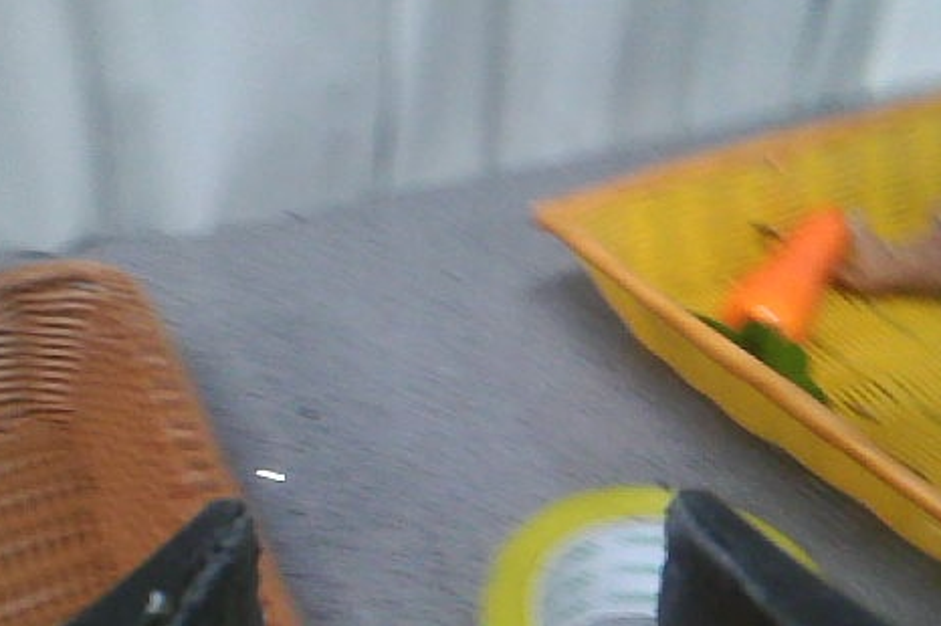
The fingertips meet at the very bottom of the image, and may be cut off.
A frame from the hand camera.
Prompt: Determine whether the brown basket at x=15, y=445 is within 10 cm of the end-effector fingertips.
A: No
B: Yes
Response: A

